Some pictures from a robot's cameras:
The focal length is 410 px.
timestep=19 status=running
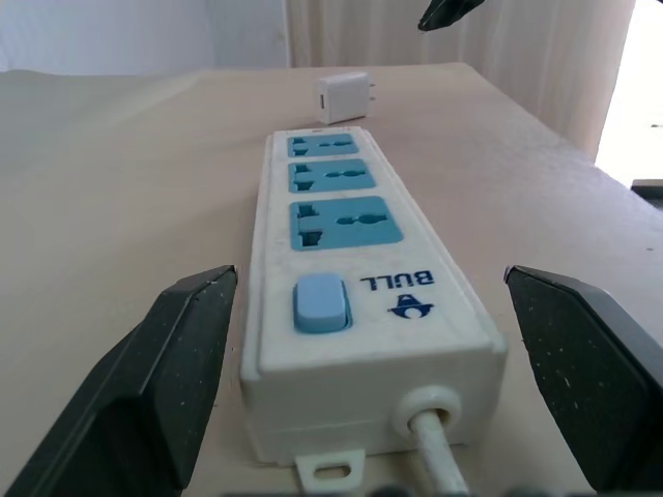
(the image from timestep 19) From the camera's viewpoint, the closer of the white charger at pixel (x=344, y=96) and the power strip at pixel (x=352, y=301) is the power strip.
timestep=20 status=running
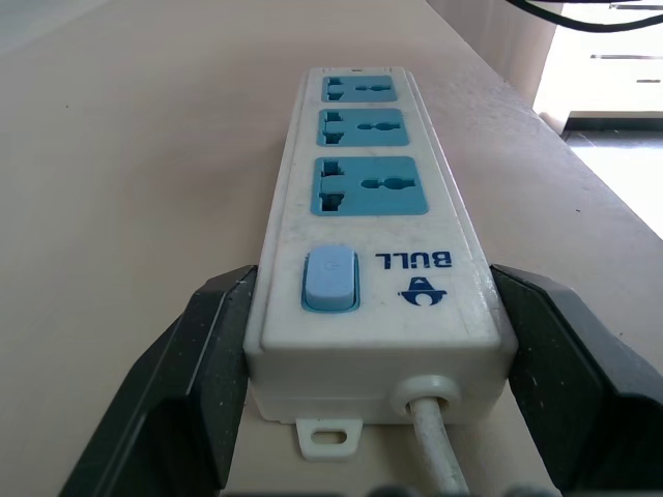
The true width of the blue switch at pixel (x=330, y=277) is 12 millimetres.
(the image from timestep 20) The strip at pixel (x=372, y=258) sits 101 millimetres from the camera.
